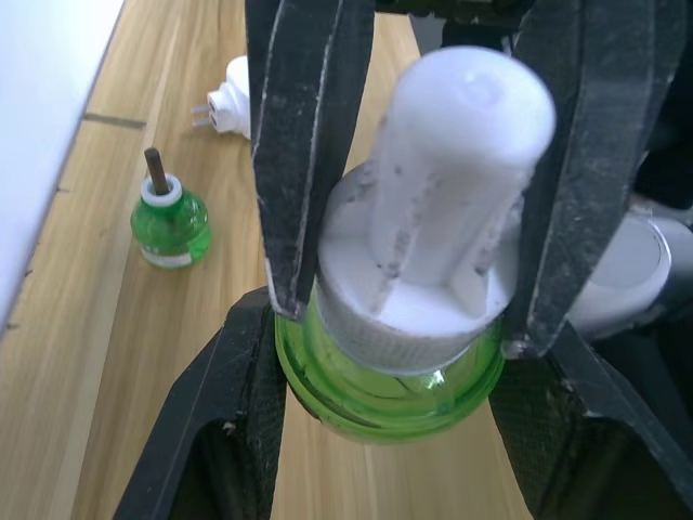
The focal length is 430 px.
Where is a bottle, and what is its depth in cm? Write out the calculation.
Position in the image: (169, 224)
Endpoints: (135, 238), (188, 191)
Span in the image = √((188 - 135)² + (238 - 191)²) = 71 px
Physical span ≈ 3.9 cm
Distance = focal length × physical span / span in the image = 430 × 3.9 / 71 = 23.6 cm
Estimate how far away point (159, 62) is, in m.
0.38
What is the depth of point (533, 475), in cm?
6.7
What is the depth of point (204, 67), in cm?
37.7
